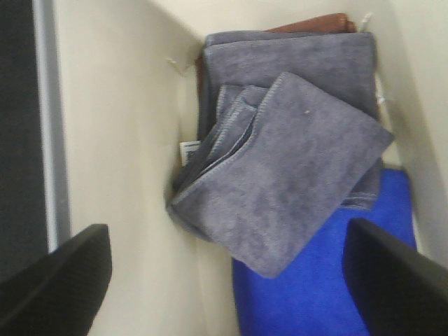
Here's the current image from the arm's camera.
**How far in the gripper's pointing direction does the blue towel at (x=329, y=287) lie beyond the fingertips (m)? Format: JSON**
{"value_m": 0.154}

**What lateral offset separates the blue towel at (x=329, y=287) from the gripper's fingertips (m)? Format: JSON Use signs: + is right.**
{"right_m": 0.099}

